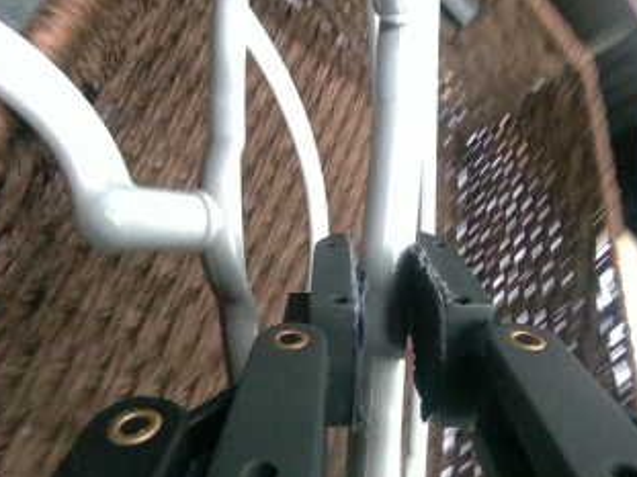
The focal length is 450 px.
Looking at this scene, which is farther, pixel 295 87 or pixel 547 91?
pixel 547 91

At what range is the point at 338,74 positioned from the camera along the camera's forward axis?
31.4 centimetres

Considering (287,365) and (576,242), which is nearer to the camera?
(287,365)

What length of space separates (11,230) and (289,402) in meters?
0.163

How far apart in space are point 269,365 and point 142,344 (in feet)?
0.464

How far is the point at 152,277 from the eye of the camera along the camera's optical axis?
0.653 ft

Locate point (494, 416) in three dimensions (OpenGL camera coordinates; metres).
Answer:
(0.028, -0.028, -0.069)

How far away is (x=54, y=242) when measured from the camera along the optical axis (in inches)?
7.14

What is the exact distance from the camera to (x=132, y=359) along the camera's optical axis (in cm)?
18.4

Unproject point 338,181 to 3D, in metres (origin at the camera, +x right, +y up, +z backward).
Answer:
(0.013, 0.036, -0.284)

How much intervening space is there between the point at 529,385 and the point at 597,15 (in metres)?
1.727

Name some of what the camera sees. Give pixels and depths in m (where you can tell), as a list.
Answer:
- basket (39, 304): 0.172 m
- white hanger (396, 150)

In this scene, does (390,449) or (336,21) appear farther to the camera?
(336,21)

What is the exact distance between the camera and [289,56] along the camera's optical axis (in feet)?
0.953

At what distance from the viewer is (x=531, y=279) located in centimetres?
27.0

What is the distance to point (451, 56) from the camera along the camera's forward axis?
318 mm

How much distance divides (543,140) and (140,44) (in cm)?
26.4

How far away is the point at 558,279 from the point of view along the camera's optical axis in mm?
255
